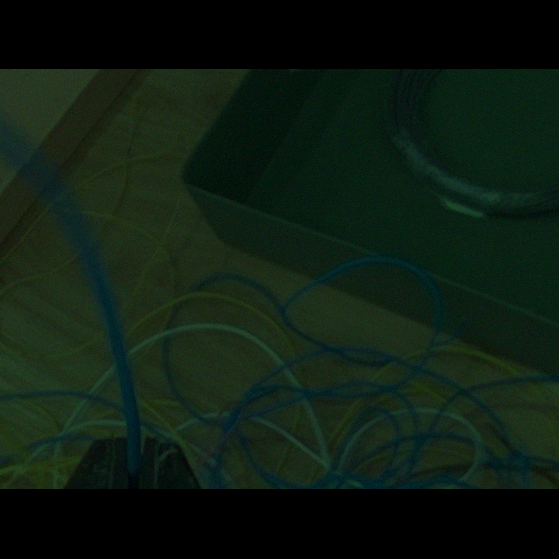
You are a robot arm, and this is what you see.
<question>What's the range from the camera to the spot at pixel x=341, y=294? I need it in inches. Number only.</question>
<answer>16.9</answer>
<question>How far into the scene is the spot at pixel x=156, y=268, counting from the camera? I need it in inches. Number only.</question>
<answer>17.9</answer>
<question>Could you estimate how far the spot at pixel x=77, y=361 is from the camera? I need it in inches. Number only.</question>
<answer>17.4</answer>
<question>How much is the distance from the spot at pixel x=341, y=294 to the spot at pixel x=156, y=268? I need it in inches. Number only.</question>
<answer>3.8</answer>
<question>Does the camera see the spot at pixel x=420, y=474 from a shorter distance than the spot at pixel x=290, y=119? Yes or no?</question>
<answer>yes</answer>
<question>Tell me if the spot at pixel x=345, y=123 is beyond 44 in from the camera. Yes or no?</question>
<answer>no</answer>
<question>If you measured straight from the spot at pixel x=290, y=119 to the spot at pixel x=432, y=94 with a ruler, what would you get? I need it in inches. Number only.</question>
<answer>2.7</answer>
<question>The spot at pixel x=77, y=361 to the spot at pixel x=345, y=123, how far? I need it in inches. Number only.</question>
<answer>7.1</answer>
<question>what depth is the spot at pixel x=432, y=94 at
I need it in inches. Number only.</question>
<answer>18.3</answer>
